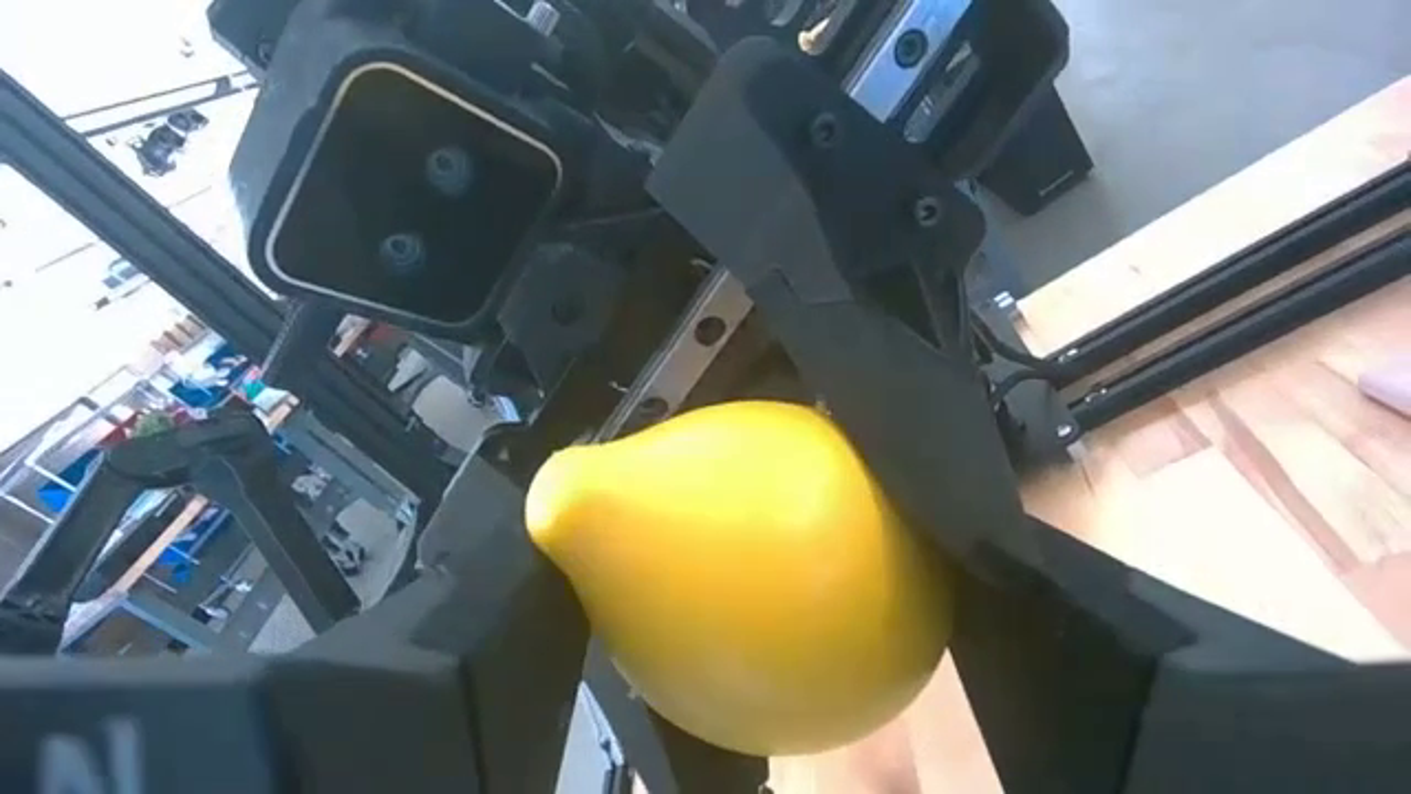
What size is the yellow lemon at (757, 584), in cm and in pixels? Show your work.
Physical size ≈ 4.5 cm
Edge pixels: (653, 428), (859, 736)
Apparent size = √((859 − 653)² + (736 − 428)²) = 371 px
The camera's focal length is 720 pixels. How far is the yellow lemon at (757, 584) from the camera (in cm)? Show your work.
Distance = focal length × physical size ÷ apparent size = 720 × 4.5 ÷ 371 = 8.7 cm
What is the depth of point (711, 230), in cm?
11.1
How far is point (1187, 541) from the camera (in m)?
0.406
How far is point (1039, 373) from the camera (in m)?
0.531
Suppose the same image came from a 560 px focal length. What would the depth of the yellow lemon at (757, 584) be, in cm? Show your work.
Distance = focal length × physical size ÷ apparent size = 560 × 4.5 ÷ 371 = 6.8 cm
